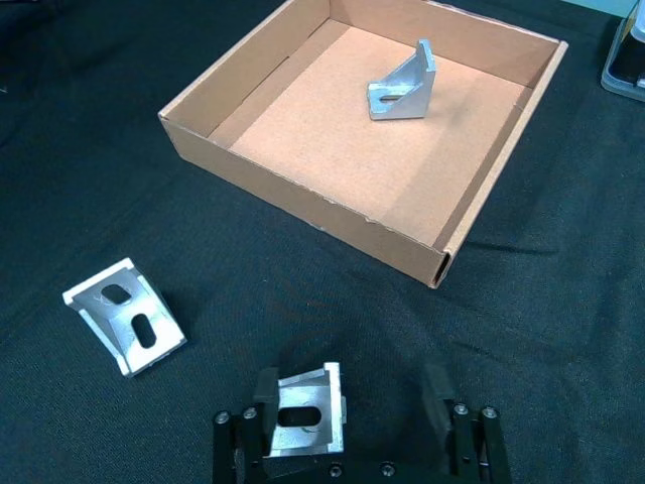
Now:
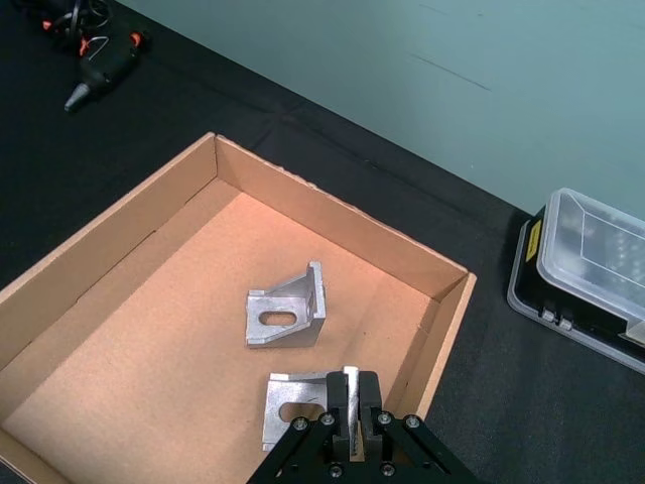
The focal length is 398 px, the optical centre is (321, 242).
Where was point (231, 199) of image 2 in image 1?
[343, 31]
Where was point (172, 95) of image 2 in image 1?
out of view
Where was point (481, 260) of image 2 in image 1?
[575, 57]
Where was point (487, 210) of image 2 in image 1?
[581, 19]
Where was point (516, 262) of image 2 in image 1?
[612, 48]
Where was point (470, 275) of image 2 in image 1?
[561, 44]
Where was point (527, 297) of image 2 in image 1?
[621, 71]
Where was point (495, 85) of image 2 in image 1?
out of view
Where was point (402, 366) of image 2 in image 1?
[501, 129]
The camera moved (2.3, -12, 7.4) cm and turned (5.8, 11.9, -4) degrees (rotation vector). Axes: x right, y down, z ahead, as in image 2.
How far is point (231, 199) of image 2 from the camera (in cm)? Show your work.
Match in image 1: (343, 31)
Lens distortion: small
With the camera's turn undone = (343, 31) rotated by (-5.8, -11.9, 4) degrees = (274, 78)
Parallax in y = 78 − 199 = -121 px
Pixels from centre = 78 − 242 = -164 px
Depth = (focal length × move down − pixels from centre × move ahead) / parallax = (398 × (-12) − (-164) × 7.4) / (-121) = (-4776 − (-1213.6)) / (-121) = -3562.4 / (-121) = 29.4 cm
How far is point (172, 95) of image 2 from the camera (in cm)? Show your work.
Match in image 1: out of view, so can't triangulate
Depth ≈ 35.0 cm
